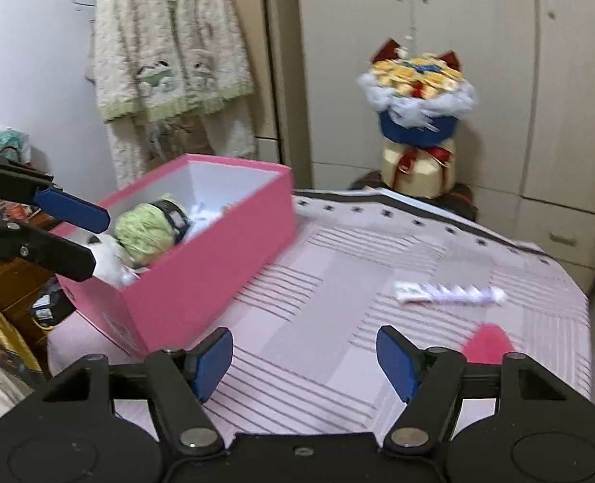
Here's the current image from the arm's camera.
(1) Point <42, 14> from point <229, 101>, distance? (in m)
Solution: roughly 0.966 meters
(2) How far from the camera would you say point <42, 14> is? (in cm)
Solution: roughly 96.8 centimeters
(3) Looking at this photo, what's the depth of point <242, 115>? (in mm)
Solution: roughly 1312 millimeters
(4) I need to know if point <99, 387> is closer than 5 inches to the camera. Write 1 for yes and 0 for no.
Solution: 1
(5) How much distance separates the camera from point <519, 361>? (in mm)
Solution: roughly 77 millimeters
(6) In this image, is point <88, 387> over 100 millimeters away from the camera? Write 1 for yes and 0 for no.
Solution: 0
